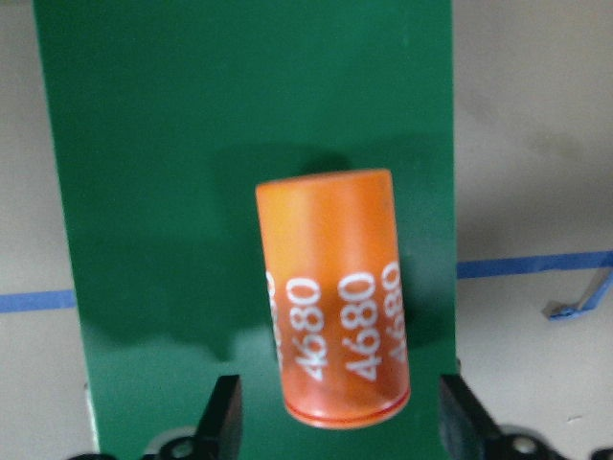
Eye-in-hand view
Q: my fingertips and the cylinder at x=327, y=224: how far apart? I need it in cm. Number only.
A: 6.5
